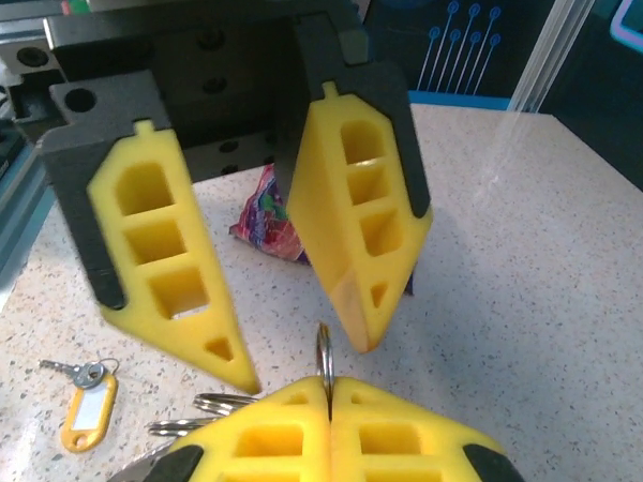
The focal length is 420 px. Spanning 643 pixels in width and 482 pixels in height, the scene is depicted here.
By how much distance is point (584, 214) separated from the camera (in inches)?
19.45

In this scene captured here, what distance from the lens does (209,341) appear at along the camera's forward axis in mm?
91

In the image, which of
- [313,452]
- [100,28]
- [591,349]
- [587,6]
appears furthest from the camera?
[587,6]

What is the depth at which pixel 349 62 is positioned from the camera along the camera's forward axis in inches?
4.10

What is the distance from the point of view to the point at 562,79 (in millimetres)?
704

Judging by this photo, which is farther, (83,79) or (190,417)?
(190,417)

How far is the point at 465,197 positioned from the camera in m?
0.48

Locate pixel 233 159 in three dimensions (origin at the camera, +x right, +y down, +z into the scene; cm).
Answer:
(-3.0, -2.8, 14.3)

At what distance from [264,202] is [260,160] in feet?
0.76

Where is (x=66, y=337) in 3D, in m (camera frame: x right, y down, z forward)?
(-0.172, 0.065, 0.281)

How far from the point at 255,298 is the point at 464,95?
609mm

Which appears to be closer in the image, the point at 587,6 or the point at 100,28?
the point at 100,28

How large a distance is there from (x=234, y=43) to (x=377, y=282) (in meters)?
0.07

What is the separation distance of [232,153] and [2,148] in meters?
0.39

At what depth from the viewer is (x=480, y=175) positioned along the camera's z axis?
1.732 ft

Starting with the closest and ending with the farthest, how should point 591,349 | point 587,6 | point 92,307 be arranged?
point 92,307, point 591,349, point 587,6

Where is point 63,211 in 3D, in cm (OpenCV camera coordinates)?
(-5.1, -0.6, 8.3)

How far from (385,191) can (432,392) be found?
0.23m

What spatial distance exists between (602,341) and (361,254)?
34.7 cm

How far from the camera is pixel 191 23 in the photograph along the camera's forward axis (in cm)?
9.7

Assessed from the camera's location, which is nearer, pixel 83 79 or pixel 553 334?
pixel 83 79

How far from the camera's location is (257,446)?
2.87 inches

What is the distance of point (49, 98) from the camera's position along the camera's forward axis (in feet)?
0.35
